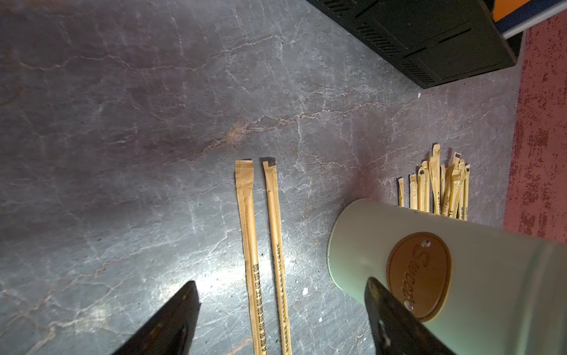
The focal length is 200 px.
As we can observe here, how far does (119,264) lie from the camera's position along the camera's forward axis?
127mm

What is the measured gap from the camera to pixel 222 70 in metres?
0.148

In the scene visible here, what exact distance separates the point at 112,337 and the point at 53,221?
3.09 inches

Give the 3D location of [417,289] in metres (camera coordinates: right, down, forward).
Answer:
(0.095, 0.073, 0.138)

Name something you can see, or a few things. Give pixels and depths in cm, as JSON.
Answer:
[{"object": "mint-green cup", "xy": [361, 240], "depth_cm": 18.7}]

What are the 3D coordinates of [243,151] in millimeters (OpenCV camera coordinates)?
(-30, -19, 161)

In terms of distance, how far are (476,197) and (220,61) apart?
0.543 m

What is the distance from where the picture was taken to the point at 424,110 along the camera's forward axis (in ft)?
0.950

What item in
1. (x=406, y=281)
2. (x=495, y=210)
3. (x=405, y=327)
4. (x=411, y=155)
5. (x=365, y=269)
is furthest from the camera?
(x=495, y=210)

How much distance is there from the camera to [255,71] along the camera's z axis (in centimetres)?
16.1

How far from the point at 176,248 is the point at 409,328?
140mm

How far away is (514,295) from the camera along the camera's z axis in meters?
0.106

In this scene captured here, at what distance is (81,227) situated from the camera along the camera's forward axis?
0.384ft

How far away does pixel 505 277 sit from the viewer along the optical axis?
11.3 centimetres

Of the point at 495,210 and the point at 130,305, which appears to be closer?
the point at 130,305

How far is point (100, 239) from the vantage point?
4.78 inches

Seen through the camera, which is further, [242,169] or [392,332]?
[242,169]

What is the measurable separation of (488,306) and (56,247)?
0.245 metres
